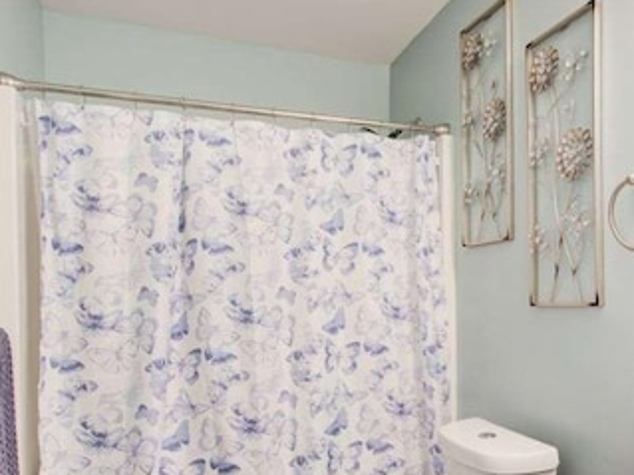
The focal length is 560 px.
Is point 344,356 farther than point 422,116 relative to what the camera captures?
No

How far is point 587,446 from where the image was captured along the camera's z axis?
4.34 feet

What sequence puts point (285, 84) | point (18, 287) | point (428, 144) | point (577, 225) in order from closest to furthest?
point (577, 225), point (18, 287), point (428, 144), point (285, 84)

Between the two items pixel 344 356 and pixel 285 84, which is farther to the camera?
pixel 285 84

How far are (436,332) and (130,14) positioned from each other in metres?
1.79

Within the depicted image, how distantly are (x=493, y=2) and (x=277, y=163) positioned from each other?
0.92m

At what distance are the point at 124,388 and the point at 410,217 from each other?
1.15 metres

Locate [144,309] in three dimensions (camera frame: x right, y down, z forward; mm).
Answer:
(-525, 236, 1919)

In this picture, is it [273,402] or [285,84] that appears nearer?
[273,402]

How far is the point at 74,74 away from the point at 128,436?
1.50 metres

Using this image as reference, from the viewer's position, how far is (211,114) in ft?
8.71

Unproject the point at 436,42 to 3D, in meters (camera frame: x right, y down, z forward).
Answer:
(0.51, -0.80, 2.34)

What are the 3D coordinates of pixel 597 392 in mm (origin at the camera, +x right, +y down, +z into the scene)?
(715, 395, 1294)

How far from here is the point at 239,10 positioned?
246 centimetres

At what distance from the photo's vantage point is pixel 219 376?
1922mm

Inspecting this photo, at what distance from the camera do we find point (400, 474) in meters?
2.06

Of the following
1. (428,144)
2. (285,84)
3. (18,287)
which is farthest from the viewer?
(285,84)

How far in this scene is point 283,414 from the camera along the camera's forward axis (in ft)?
6.39

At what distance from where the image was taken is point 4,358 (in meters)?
1.42

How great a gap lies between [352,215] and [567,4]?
3.33 ft

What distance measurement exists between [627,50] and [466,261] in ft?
3.20

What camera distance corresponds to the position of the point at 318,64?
9.29 feet

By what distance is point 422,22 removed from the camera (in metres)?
2.42
